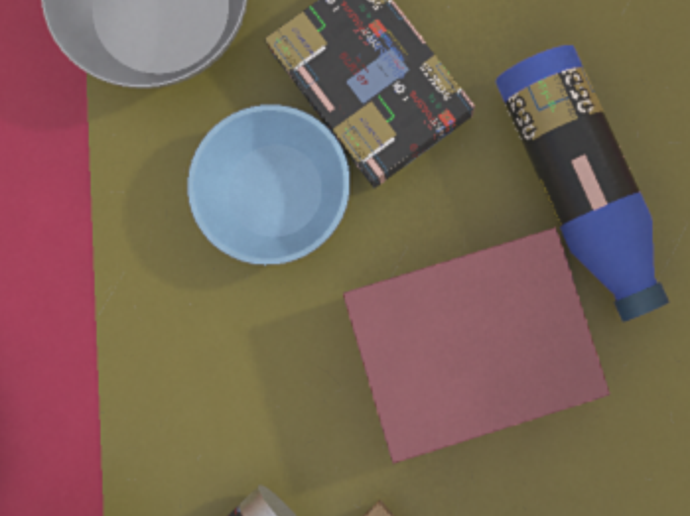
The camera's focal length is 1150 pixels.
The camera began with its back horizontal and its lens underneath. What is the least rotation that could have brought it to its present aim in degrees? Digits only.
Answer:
6
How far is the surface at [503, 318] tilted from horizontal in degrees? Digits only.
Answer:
0
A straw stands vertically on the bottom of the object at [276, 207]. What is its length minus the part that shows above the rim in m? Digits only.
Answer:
0.028
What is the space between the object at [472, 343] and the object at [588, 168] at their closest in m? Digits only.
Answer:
0.005
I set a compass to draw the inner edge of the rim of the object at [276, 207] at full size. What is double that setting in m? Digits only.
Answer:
0.089
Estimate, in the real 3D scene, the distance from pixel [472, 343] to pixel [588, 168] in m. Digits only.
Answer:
0.121
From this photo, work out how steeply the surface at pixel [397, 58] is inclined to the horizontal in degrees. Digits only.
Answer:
0
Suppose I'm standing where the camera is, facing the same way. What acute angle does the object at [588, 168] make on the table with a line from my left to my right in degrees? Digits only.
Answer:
68
